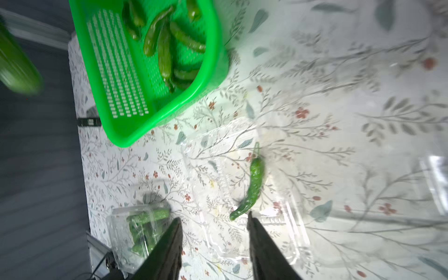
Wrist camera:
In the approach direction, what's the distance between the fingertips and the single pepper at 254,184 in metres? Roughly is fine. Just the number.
0.11
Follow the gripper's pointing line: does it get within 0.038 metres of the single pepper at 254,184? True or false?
false
